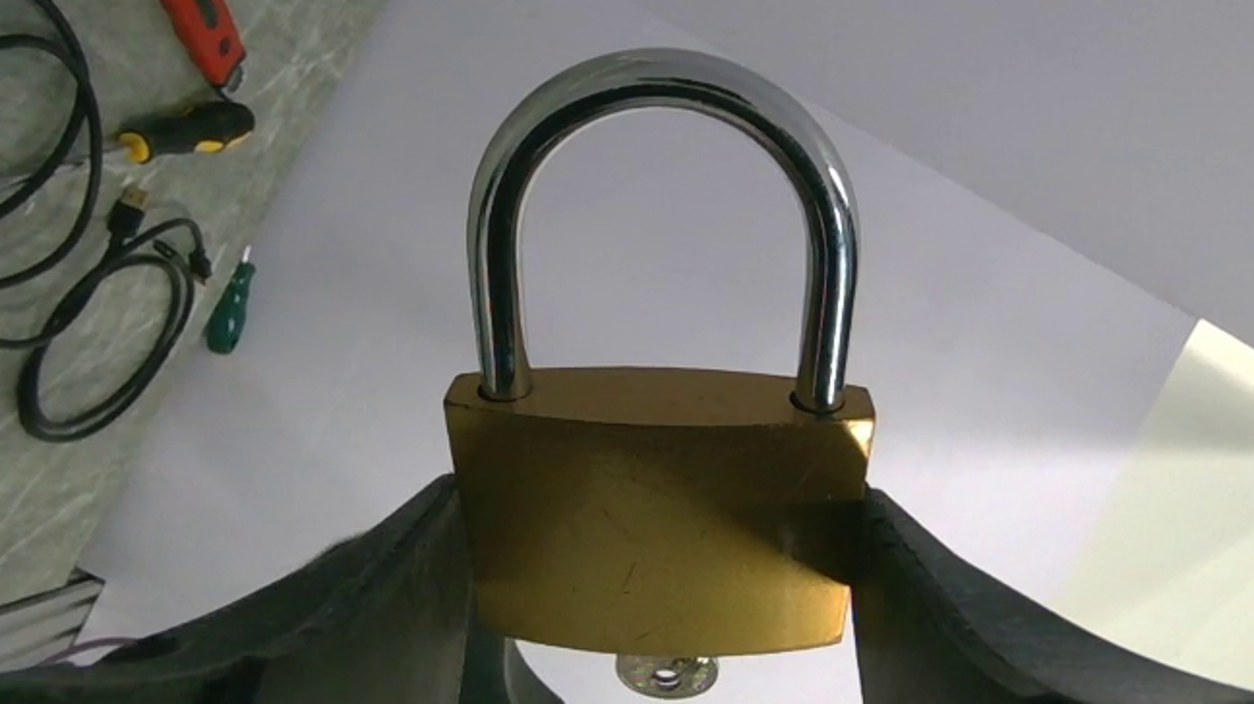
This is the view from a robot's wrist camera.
[request] For the silver shackle to reach the brass padlock, which vertical direction in the image does it need to move?
[reply] down
[request] Do you think the brass padlock is narrow enough for the gripper fingers if they open to 10 cm?
[reply] yes
